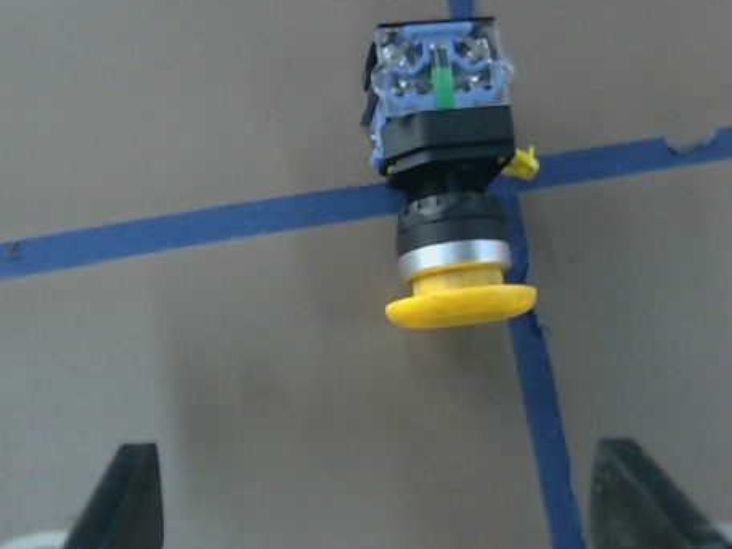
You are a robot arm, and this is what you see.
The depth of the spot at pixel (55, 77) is 0.209 metres.
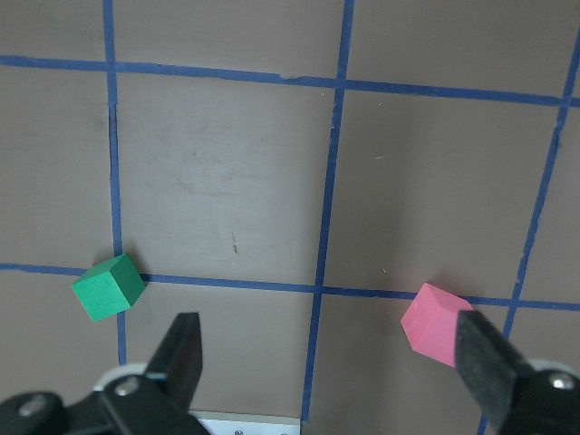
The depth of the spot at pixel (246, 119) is 0.452 metres.
